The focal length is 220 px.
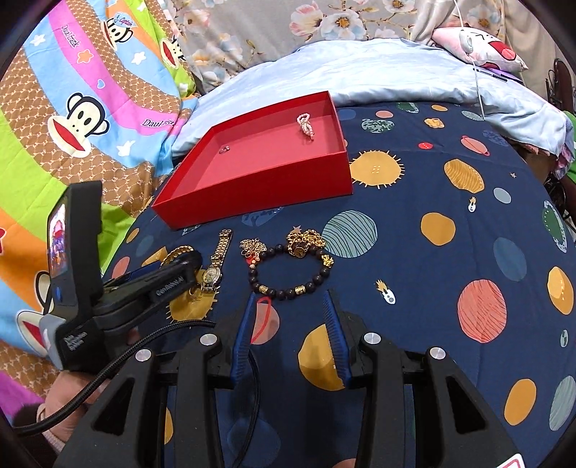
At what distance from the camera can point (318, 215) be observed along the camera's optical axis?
21.4 cm

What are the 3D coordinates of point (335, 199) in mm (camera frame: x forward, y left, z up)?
(220, -46, 43)

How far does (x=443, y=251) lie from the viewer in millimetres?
149

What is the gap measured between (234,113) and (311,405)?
545mm

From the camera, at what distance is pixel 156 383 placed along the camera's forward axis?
0.180 ft

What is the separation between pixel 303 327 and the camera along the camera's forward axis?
6.08 inches

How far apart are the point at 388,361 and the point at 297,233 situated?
0.16 m

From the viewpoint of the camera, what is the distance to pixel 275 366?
0.14 m

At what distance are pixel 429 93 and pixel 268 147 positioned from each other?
0.34m

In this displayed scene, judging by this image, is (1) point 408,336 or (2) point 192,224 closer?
(1) point 408,336

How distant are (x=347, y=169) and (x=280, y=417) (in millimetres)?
208

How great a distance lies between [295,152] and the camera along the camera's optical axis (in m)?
0.30

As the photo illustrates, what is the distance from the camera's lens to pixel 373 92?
13.05 inches

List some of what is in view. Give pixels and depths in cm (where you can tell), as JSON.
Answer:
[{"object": "bead bracelet", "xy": [291, 270]}, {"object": "tray", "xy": [251, 201], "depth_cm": 23.3}, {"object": "pale blue pillow", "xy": [396, 72], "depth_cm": 39.2}, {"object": "white cable", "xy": [475, 72]}]

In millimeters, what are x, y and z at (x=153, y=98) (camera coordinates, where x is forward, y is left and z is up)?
(546, 470, 500)

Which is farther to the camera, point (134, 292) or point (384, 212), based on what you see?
point (384, 212)

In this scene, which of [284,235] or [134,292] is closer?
[134,292]

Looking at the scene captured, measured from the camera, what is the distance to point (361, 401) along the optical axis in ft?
0.36
